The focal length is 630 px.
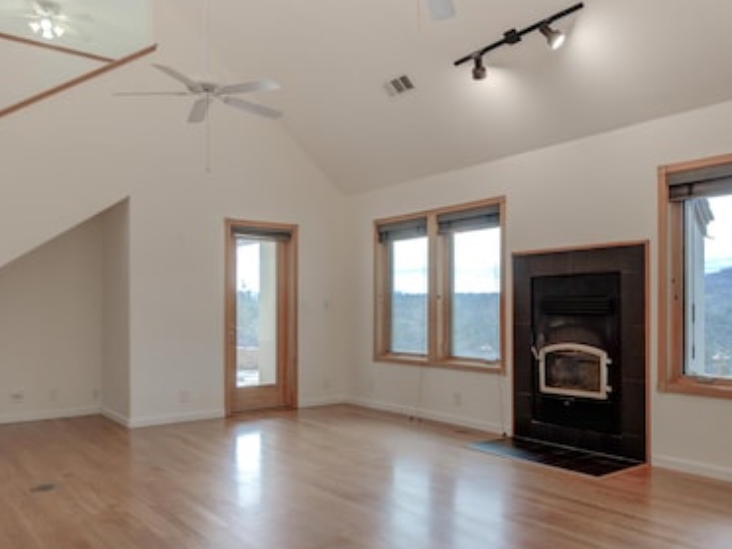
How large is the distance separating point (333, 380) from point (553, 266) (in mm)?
3603

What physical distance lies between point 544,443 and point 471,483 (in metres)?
1.49

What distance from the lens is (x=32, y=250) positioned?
6668 mm

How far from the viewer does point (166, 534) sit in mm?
3550

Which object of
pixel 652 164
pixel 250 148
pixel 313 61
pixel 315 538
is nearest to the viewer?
pixel 315 538

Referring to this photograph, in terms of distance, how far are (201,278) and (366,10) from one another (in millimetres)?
3429

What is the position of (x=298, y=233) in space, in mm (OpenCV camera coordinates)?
(-826, -504, 7978)

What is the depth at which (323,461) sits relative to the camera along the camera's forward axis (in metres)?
5.14

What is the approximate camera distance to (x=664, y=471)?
465 centimetres

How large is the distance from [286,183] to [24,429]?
153 inches

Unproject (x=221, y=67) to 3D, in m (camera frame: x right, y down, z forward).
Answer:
(-1.56, -2.25, 7.17)

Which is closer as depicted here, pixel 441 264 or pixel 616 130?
pixel 616 130

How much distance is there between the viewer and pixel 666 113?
15.8 feet

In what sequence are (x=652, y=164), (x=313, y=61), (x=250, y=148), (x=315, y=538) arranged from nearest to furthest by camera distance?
(x=315, y=538) → (x=652, y=164) → (x=313, y=61) → (x=250, y=148)

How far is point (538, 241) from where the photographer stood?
5866 millimetres

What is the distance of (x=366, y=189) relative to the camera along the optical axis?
8.09 m

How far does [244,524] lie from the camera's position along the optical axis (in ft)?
12.1

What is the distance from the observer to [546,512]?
375cm

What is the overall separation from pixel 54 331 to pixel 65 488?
3268mm

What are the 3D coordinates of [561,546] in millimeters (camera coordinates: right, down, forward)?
(1044, 1447, 3204)

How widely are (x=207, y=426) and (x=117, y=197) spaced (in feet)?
8.29

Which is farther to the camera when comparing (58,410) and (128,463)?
(58,410)
